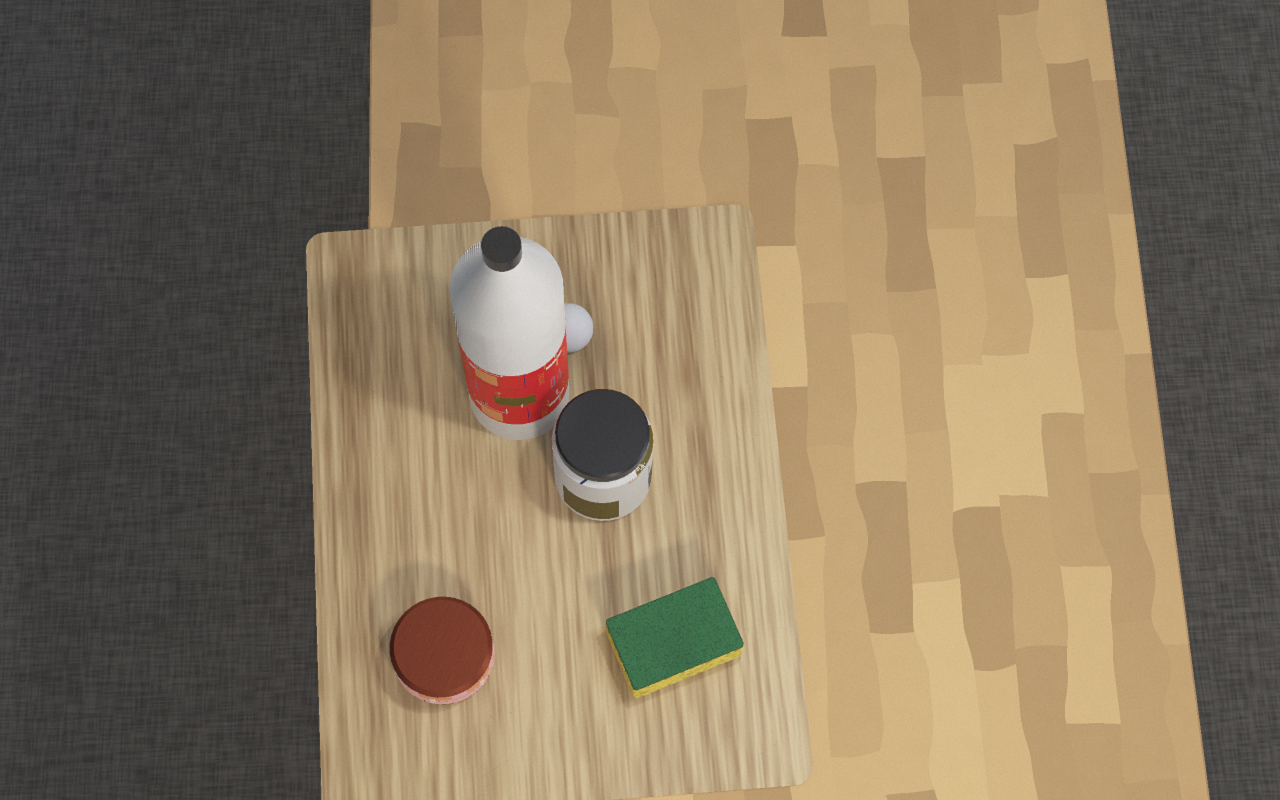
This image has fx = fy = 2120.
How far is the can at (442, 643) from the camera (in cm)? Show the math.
Real size ≈ 8.7 cm
Edge pixels: (442, 597), (442, 703)
Apparent size = 703 - 597 = 106 px
Distance from the camera = focal length * real size / apparent size = 2120 * 8.7 / 106 = 174.0 cm
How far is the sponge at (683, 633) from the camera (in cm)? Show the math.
Real size ≈ 10.0 cm
Edge pixels: (618, 660), (730, 614)
Apparent size = sqrt((730 - 618)^2 + (660 - 614)^2) = 121 px
Distance from the camera = focal length * real size / apparent size = 2120 * 10.0 / 121 = 175.2 cm
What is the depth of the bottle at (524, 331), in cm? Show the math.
Real size ≈ 8.4 cm
Edge pixels: (458, 337), (565, 328)
Apparent size = sqrt((565 - 458)^2 + (337 - 328)^2) = 107 px
Distance from the camera = focal length * real size / apparent size = 2120 * 8.4 / 107 = 166.4 cm
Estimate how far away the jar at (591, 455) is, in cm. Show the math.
Real size ≈ 8.0 cm
Edge pixels: (553, 455), (652, 455)
Apparent size = 652 - 553 = 99 px
Distance from the camera = focal length * real size / apparent size = 2120 * 8.0 / 99 = 171.3 cm
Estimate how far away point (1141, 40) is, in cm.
299.3
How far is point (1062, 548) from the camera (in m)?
1.81
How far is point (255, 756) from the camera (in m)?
2.63
